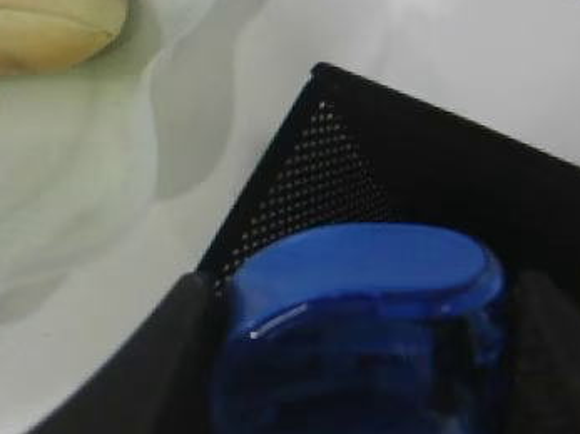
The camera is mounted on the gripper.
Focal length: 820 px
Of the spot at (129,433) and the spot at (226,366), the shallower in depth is the spot at (129,433).
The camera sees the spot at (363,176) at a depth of 0.144 m.
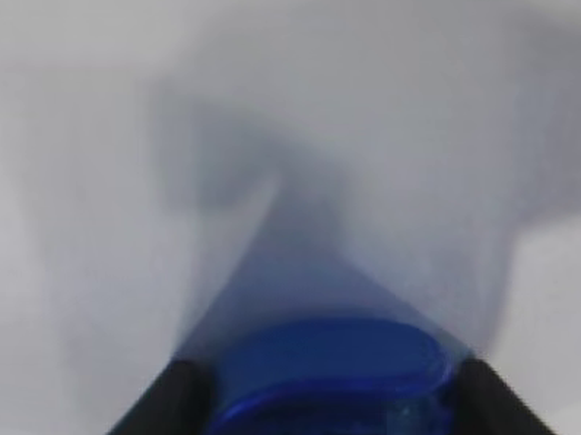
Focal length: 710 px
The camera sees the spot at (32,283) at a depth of 0.108 m.
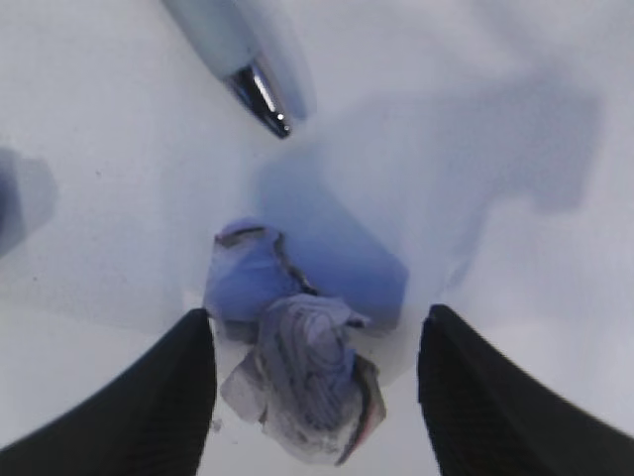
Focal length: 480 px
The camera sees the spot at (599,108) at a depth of 0.105 m.
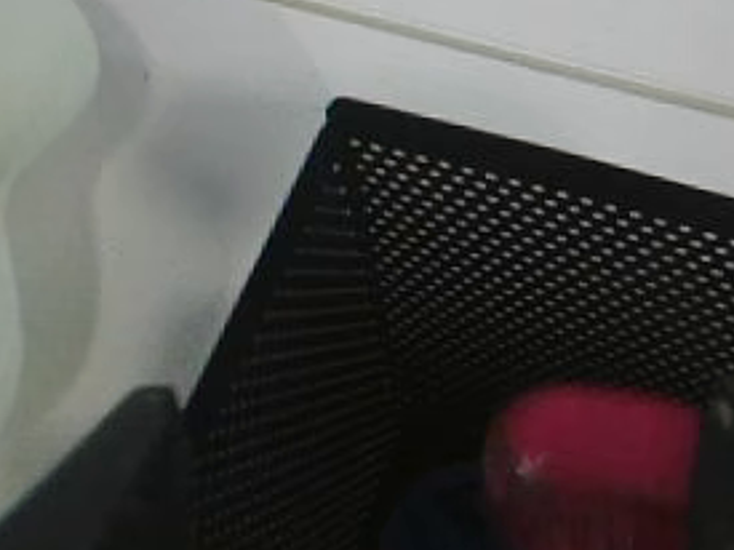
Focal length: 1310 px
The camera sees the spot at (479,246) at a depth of 0.181 m.
